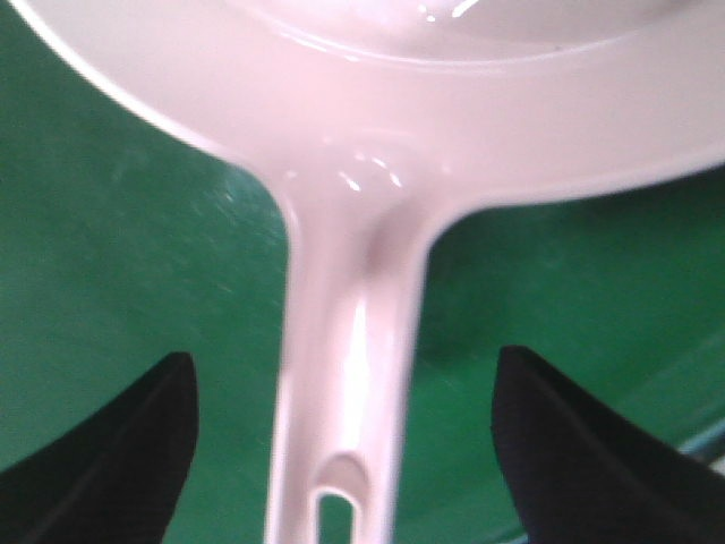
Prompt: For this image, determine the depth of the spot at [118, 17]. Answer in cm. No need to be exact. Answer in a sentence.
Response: The camera sees the spot at [118, 17] at a depth of 14cm.

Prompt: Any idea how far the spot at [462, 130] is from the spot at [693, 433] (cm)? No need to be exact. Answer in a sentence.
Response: The distance from the spot at [462, 130] to the spot at [693, 433] is 13cm.

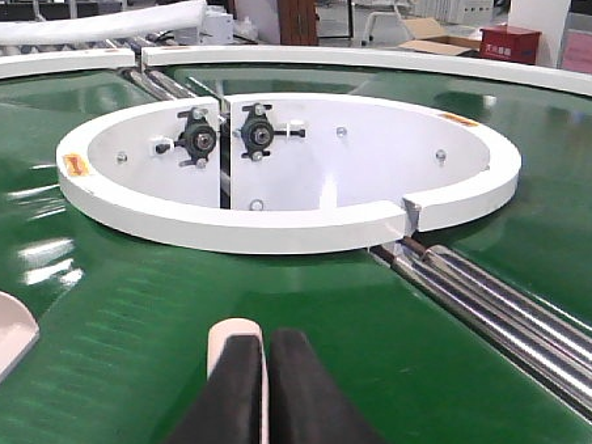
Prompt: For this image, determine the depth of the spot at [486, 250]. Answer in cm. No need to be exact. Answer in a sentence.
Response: The camera sees the spot at [486, 250] at a depth of 72cm.

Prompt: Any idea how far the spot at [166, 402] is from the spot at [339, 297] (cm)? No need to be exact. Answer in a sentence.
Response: The distance from the spot at [166, 402] to the spot at [339, 297] is 20cm.

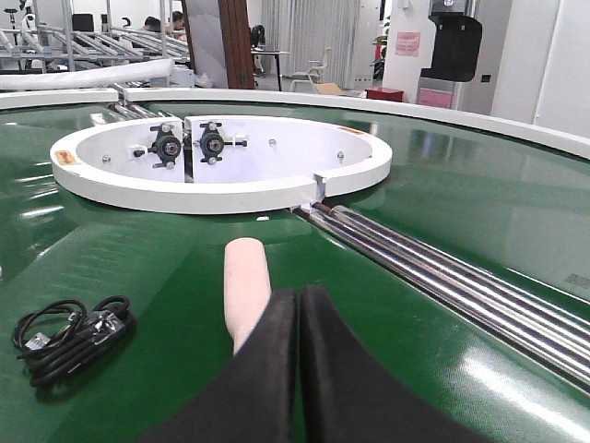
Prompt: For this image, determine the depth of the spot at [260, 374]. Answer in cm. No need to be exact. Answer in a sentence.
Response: The camera sees the spot at [260, 374] at a depth of 8cm.

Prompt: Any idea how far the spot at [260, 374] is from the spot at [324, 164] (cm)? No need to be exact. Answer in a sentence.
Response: The distance from the spot at [260, 374] to the spot at [324, 164] is 103cm.

